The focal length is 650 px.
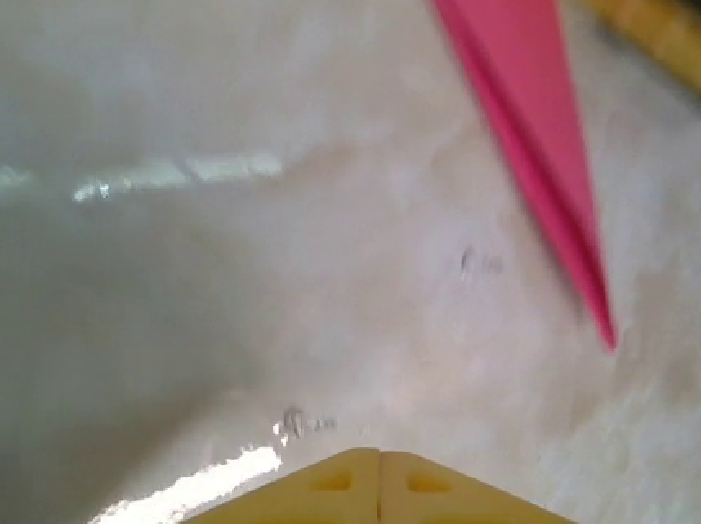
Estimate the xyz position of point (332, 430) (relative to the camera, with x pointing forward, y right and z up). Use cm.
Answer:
(12.3, -0.3, -3.2)

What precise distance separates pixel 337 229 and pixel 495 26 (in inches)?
2.36

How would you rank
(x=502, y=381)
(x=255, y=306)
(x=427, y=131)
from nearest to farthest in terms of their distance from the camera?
(x=255, y=306) → (x=427, y=131) → (x=502, y=381)

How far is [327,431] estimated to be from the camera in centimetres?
12.3

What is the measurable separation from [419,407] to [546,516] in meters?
0.067

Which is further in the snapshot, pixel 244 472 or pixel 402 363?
pixel 402 363

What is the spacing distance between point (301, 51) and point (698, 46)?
0.073m

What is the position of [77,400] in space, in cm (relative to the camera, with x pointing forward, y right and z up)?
(9.3, -3.9, -2.0)

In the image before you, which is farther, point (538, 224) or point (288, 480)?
point (538, 224)

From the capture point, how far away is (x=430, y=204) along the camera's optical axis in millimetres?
133

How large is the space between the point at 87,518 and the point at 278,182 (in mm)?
59

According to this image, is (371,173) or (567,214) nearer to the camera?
(371,173)

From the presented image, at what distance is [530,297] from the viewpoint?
6.20 inches

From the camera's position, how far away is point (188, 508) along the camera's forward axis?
0.106 metres

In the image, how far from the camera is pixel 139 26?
3.65 inches

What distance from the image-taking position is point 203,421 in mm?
106

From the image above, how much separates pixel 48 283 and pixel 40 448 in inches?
0.91

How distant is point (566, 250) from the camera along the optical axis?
0.540 ft

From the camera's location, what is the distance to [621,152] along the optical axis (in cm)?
17.7

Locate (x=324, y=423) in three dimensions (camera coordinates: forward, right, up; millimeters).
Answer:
(122, -5, -30)

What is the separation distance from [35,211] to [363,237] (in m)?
0.057

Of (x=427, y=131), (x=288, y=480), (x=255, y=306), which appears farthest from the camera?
(x=427, y=131)

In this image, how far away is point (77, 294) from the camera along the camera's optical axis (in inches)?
3.61
